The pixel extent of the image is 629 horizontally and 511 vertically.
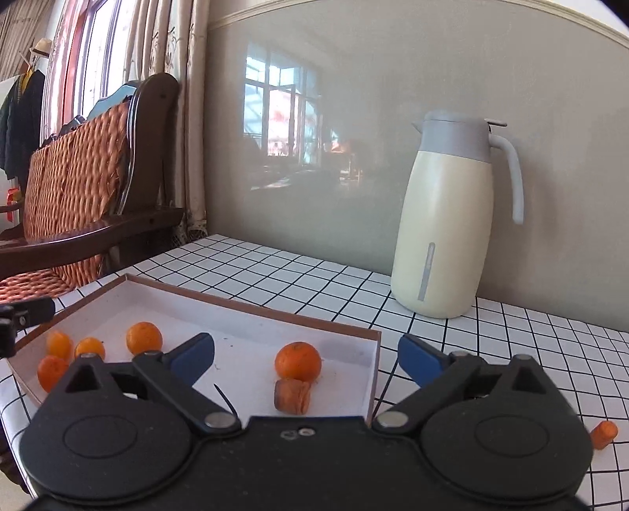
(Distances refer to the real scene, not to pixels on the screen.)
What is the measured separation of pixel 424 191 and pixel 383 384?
235 mm

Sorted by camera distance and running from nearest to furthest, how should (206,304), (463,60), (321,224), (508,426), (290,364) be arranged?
(508,426) → (290,364) → (206,304) → (463,60) → (321,224)

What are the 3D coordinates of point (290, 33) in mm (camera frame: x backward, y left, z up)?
(-470, 35, 488)

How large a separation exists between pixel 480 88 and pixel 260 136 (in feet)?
1.471

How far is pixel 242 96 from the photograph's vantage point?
571 mm

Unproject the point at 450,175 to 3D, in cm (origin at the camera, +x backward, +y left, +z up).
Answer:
(-31.5, -17.4, 11.2)

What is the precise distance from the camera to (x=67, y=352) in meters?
0.212

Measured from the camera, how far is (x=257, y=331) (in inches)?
11.95

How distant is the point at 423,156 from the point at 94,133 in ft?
2.739

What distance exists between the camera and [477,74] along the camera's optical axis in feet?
1.143

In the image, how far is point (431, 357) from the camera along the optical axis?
10.3 cm

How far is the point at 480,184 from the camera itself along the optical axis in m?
0.310

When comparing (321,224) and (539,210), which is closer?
(539,210)

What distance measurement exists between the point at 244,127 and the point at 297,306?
43.2cm

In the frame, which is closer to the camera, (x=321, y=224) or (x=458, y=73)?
(x=458, y=73)

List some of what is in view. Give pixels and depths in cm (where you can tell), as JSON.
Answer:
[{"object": "small orange stub", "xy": [603, 434]}, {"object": "cream jug", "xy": [444, 240], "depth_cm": 33.6}]

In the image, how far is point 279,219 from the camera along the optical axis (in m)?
0.623

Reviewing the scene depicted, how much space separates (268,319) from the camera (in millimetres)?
297
